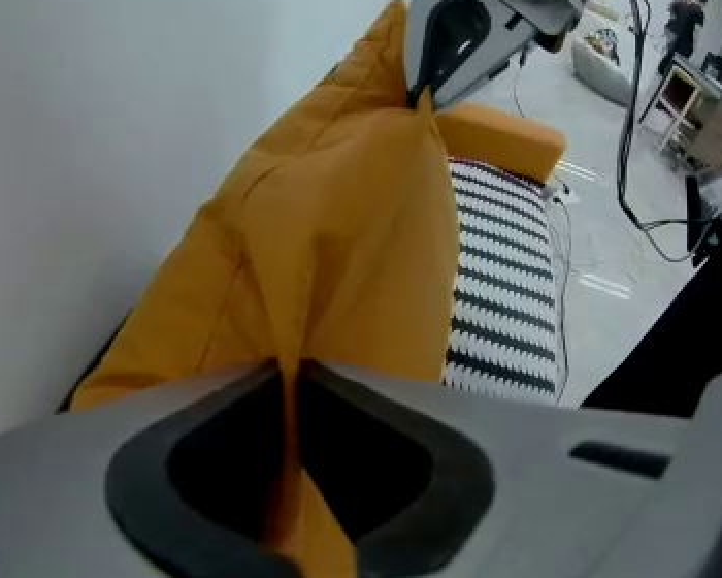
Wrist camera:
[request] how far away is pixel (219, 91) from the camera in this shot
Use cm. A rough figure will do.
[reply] about 29 centimeters
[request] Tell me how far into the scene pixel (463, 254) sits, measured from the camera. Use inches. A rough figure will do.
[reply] about 30 inches
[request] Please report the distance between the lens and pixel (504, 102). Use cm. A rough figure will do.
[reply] about 195 centimeters
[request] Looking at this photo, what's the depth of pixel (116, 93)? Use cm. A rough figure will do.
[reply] about 16 centimeters
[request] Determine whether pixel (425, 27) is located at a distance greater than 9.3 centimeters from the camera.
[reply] yes
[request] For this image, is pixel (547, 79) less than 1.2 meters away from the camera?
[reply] no
